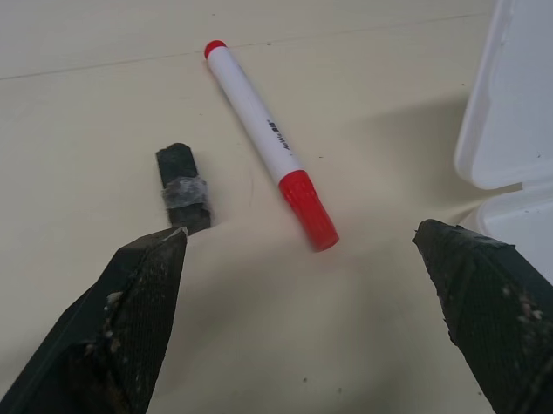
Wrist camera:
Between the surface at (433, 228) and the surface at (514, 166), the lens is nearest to the surface at (433, 228).
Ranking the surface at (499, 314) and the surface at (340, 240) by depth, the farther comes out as the surface at (340, 240).
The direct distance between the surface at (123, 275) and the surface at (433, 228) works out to 7.8 centimetres.
